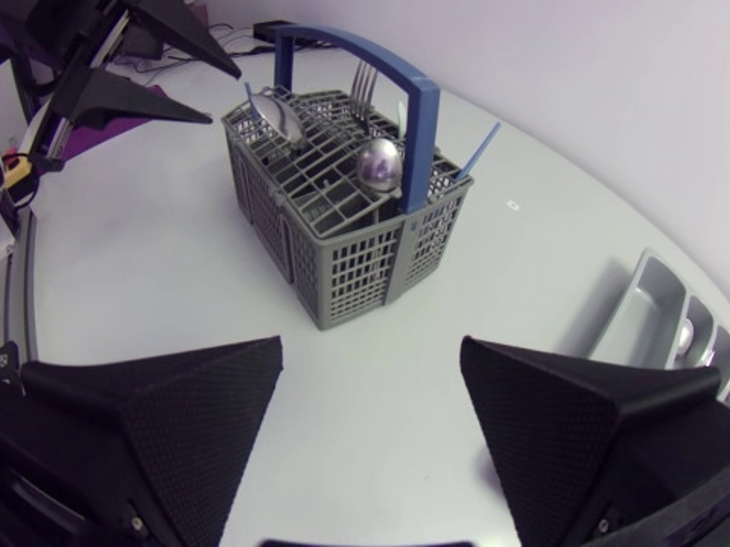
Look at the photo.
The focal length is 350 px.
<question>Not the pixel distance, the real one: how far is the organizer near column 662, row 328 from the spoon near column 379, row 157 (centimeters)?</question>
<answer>39.9 centimeters.</answer>
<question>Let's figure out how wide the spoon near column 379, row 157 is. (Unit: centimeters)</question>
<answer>2.8 centimeters.</answer>
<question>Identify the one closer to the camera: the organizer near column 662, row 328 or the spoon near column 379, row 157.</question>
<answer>The spoon.</answer>
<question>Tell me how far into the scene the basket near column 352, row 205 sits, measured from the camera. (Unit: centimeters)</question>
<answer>22.2 centimeters.</answer>
